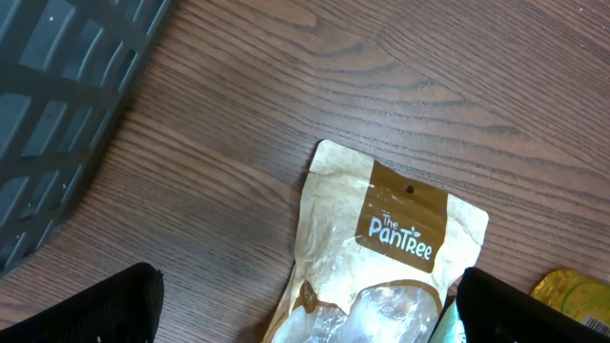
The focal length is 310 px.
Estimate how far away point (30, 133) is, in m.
0.138
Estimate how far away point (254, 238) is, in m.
0.238
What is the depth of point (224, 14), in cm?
22.2
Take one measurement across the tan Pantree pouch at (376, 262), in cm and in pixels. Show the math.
True size ≈ 12.4 cm
Edges: (296, 241), (453, 282)
Apparent size = sqrt((453 - 296)^2 + (282 - 241)^2) = 162 px
